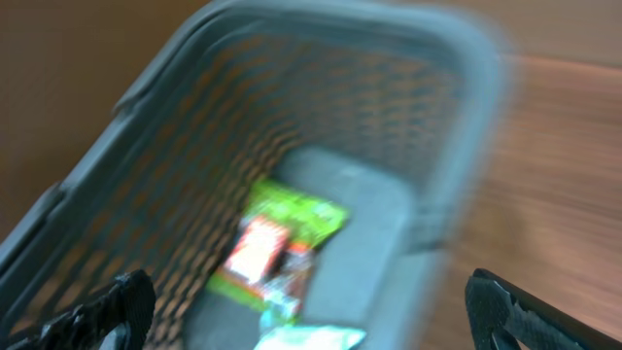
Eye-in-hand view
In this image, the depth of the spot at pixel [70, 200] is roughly 0.266 m.
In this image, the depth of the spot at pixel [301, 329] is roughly 0.380 m.
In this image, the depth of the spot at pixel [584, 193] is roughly 0.412 m.
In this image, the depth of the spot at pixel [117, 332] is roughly 0.081 m.
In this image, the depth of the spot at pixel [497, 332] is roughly 0.082 m.
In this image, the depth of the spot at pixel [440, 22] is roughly 0.225 m.
